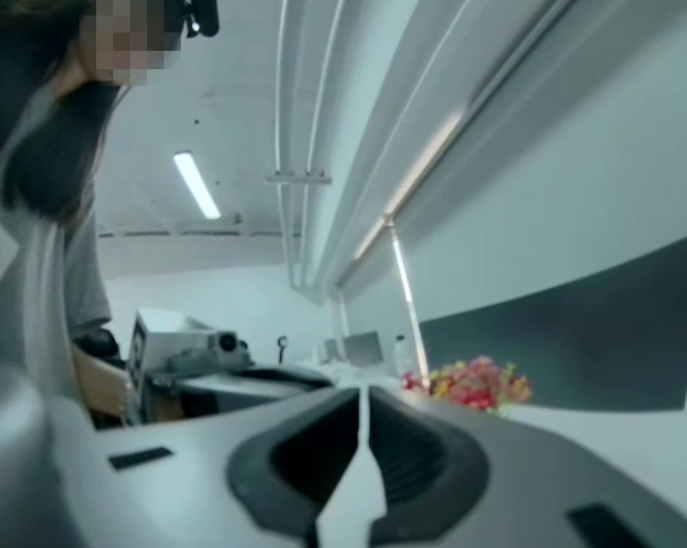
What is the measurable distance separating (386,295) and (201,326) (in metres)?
1.497

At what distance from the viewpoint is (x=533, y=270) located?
516 millimetres

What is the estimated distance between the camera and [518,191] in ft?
1.796

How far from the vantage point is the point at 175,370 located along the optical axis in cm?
12.5

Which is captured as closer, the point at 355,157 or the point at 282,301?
the point at 355,157

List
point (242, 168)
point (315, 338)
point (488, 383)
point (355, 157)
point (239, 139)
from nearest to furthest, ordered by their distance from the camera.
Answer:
1. point (488, 383)
2. point (355, 157)
3. point (239, 139)
4. point (242, 168)
5. point (315, 338)

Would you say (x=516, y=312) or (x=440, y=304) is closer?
(x=516, y=312)

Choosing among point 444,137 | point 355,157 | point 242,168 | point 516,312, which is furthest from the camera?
point 242,168

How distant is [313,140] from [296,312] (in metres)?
2.862

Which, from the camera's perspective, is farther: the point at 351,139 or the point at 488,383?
the point at 351,139

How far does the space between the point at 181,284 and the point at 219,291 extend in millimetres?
720

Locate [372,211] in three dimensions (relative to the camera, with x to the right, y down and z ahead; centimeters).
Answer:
(19.7, -43.7, 144.2)

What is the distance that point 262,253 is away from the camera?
12.376 feet

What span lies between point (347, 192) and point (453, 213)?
804 mm

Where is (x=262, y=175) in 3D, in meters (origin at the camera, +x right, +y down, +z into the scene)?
(-1.052, -1.267, 2.571)

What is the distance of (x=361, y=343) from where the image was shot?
128.4 centimetres

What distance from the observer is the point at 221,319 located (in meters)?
3.171

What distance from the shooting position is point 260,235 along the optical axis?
390.4 cm

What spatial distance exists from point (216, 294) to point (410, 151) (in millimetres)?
3518

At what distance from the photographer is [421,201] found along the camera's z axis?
3.521 feet

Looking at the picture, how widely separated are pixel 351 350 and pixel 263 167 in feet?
7.646

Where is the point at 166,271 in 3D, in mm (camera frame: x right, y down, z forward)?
(-3136, -78, 3219)

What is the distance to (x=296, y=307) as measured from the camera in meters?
3.517
